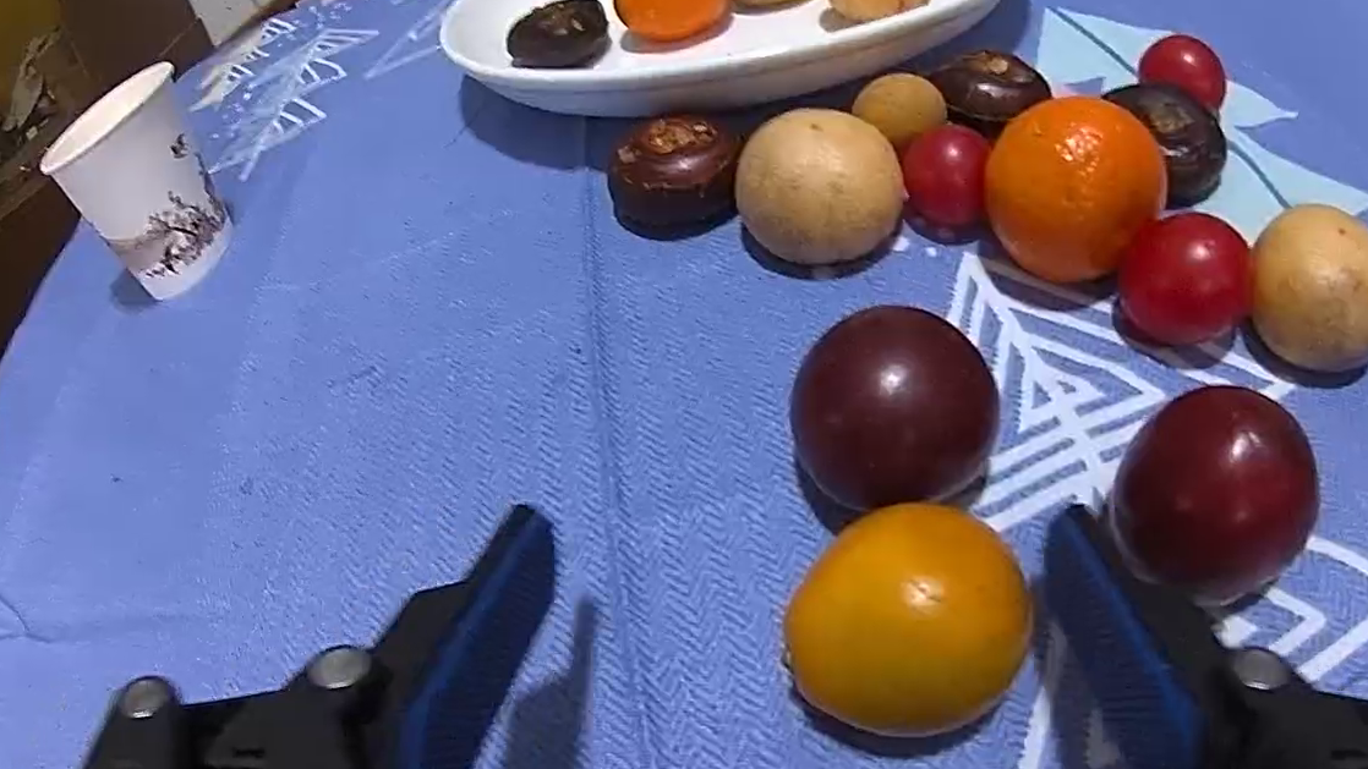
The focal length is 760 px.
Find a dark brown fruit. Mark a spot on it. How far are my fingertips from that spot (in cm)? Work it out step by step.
Where the fingertips would meet: at (795, 519), depth ≈ 13.1 cm
Dark brown fruit: at (893, 407), depth ≈ 12.8 cm
Ahead = object depth - fingertip depth = 12.8 - 13.1 = -0.3 cm
Right of the fingertips ≈ 1.7 cm
Down from the fingertips ≈ -2.0 cm
Straight-line distance = √(ahead² + right² + down²) = √((-0.3)² + 1.7² + (-2.0)²) = 2.6 cm
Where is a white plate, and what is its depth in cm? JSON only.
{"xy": [771, 55], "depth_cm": 20.5}
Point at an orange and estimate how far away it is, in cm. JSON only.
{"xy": [1077, 176], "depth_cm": 15.7}
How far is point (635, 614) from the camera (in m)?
0.137
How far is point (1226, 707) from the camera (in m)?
0.064
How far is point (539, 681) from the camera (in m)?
0.128
